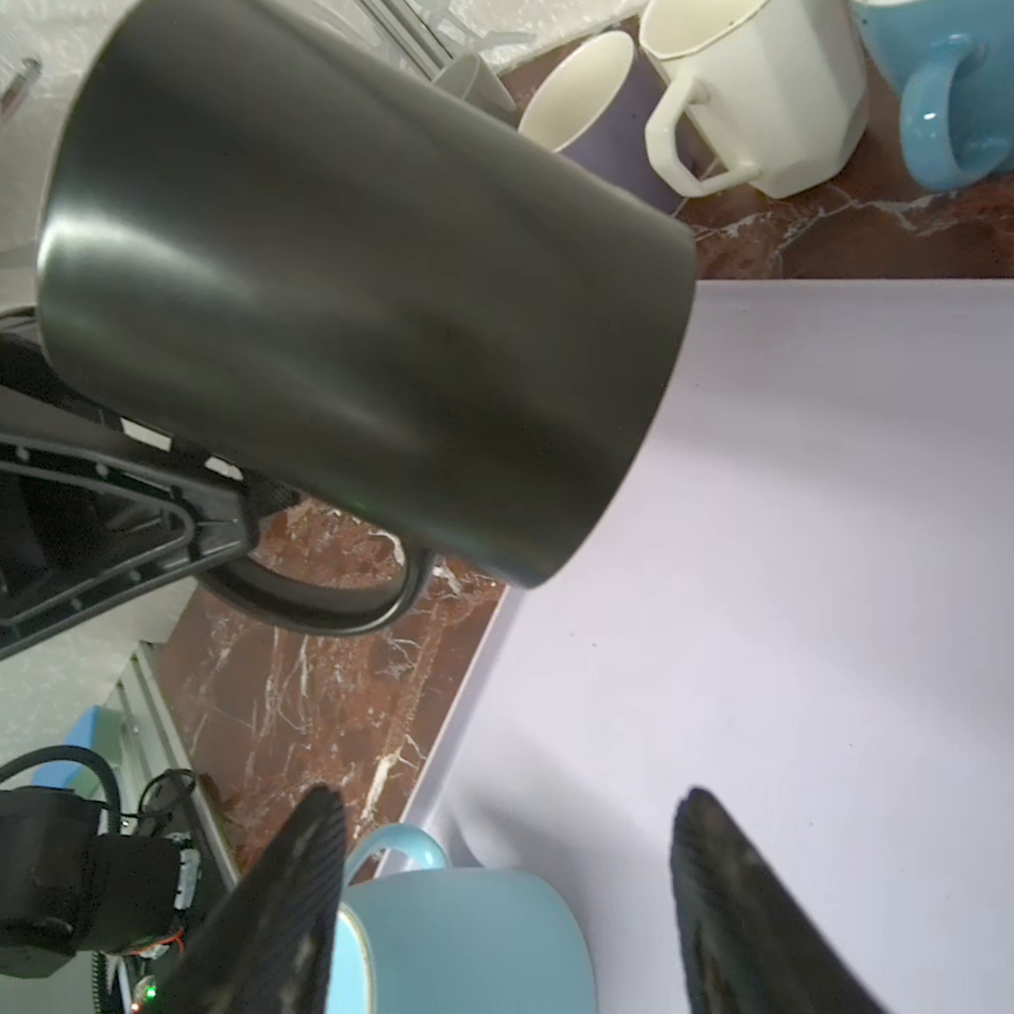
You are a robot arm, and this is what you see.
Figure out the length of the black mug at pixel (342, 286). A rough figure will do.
I'd put the black mug at pixel (342, 286) at 99 millimeters.
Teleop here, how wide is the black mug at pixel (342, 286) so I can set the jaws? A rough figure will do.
Looks like 71 millimeters.
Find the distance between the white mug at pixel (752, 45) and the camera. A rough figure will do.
Somewhere near 275 millimeters.
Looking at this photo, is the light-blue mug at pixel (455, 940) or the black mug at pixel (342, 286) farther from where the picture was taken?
The light-blue mug is further away.
